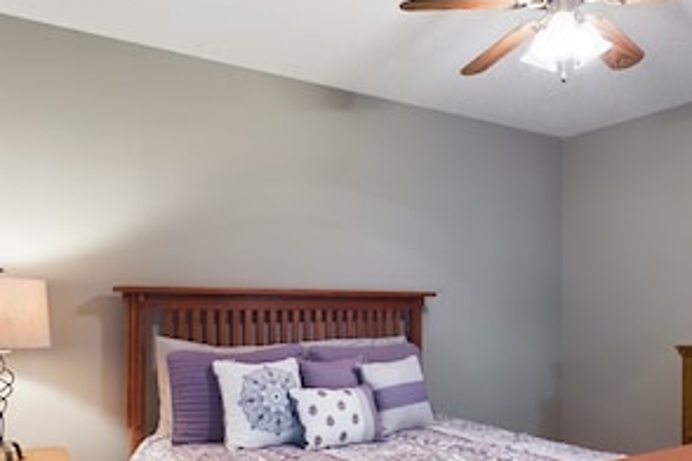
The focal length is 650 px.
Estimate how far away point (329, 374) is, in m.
2.94
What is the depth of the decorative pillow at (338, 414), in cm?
274.6
